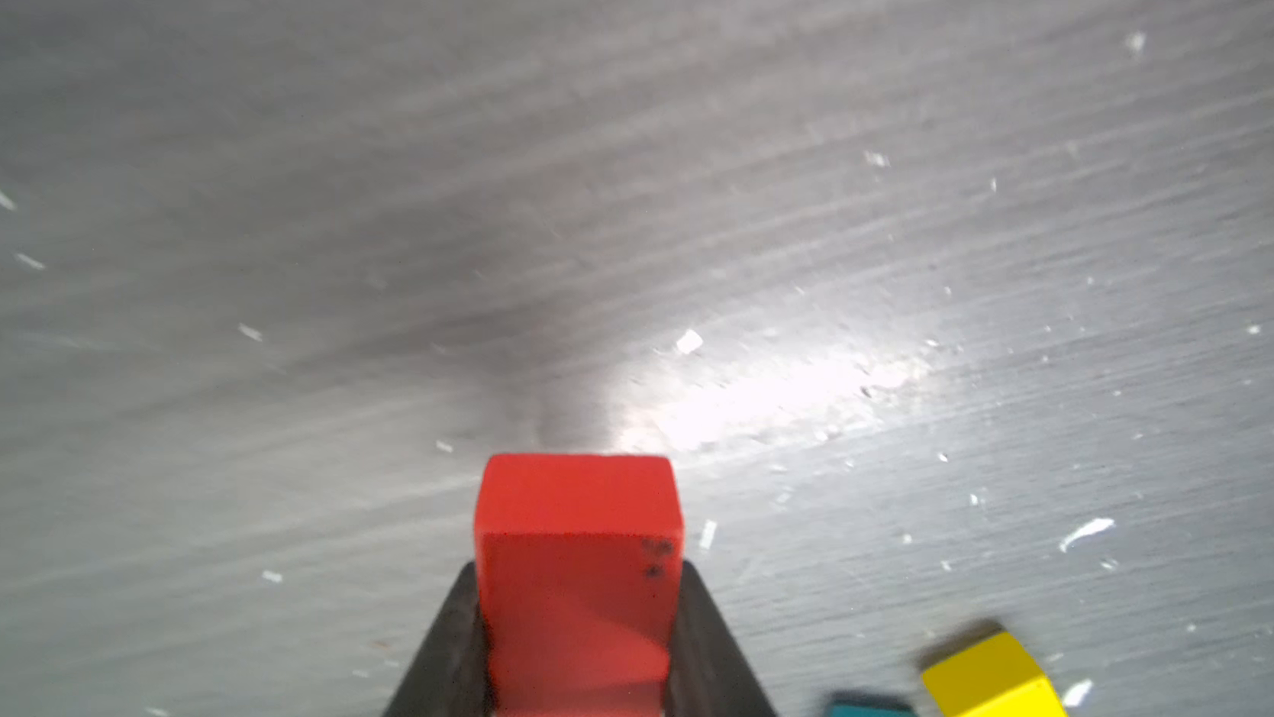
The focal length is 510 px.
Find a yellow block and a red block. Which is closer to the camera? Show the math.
Yellow block: pixel (990, 687), depth ≈ 15.0 cm
Red block: pixel (578, 521), depth ≈ 7.4 cm
Depths: 7.4 < 15.0
Answer: red block
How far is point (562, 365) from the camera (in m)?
0.136
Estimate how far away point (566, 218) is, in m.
0.126
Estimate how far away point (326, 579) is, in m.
0.154
